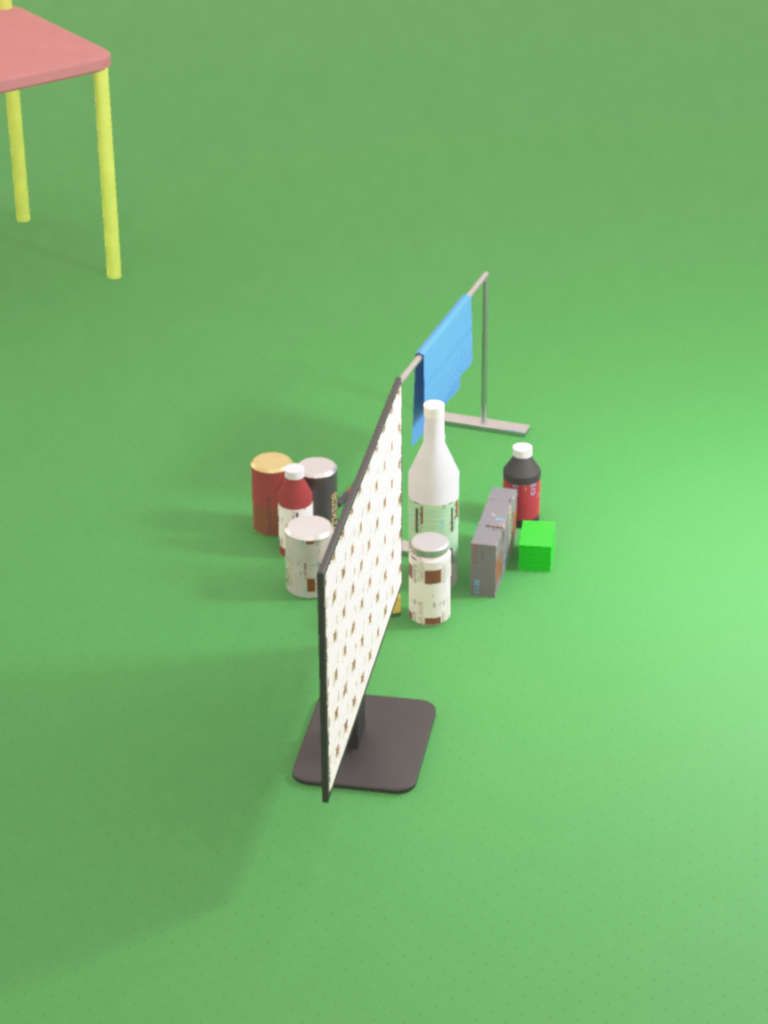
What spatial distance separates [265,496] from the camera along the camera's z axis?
364.2cm

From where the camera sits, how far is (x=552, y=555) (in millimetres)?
3613

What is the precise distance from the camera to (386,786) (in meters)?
3.07

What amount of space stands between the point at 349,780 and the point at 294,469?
2.142ft

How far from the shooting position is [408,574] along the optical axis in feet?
11.73

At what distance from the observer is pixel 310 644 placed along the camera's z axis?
3.40m

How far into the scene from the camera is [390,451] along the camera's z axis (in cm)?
314.8

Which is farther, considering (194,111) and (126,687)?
(194,111)

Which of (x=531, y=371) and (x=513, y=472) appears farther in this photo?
(x=531, y=371)

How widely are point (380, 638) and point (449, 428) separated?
0.89 meters

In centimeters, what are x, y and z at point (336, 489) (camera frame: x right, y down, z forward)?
(-7.5, -3.6, 364.1)

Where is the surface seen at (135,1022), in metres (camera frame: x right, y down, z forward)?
(-0.290, 0.596, 2.679)

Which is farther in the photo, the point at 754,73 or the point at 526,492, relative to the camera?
the point at 754,73

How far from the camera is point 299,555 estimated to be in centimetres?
347.1

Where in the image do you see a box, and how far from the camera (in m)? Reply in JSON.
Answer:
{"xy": [493, 542], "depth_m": 3.474}

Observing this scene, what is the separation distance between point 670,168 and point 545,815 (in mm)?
2440

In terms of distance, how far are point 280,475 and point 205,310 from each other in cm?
91.6

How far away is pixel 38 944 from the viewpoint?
2803 millimetres

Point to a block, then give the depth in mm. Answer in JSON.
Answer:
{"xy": [536, 546], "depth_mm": 3557}
